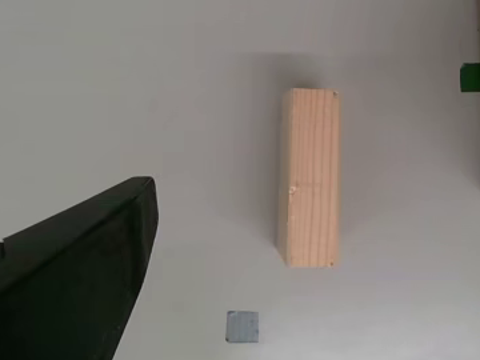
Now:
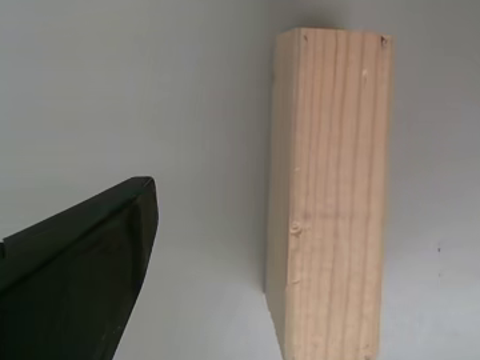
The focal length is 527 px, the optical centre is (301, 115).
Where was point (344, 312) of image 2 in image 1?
[318, 237]
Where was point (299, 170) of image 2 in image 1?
[293, 160]
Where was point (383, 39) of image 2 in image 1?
[335, 93]
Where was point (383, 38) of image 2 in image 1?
[335, 92]
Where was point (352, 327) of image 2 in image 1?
[323, 245]
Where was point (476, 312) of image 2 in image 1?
[408, 264]
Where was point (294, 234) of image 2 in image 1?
[291, 193]
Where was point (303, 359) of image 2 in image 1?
[296, 262]
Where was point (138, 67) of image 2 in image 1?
[205, 113]
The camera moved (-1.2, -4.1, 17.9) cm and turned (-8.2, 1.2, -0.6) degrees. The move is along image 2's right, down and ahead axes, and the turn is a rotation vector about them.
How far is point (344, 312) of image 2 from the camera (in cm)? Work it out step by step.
In image 1: (318, 237)
Lens distortion: small
Corrected for the turn = (318, 237) rotated by (8.2, -1.2, 0.6) degrees = (306, 160)
Disparity in y = 160 - 312 = -152 px
Pixels from centre = 160 - 115 = 45 px
Depth = (focal length × move down - pixels from centre × move ahead) / disparity = (527 × (-4.1) - 45 × 17.9) / (-152) = (-2160.7 - 805.5) / (-152) = -2966.2 / (-152) = 19.5 cm
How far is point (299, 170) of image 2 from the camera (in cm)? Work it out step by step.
In image 1: (293, 160)
Lens distortion: small
Corrected for the turn = (293, 160) rotated by (8.2, -1.2, 0.6) degrees = (282, 84)
Disparity in y = 84 - 170 = -86 px
Pixels from centre = 84 - 115 = -31 px
Depth = (focal length × move down - pixels from centre × move ahead) / disparity = (527 × (-4.1) - (-31) × 17.9) / (-86) = (-2160.7 - (-554.9)) / (-86) = -1605.8 / (-86) = 18.7 cm
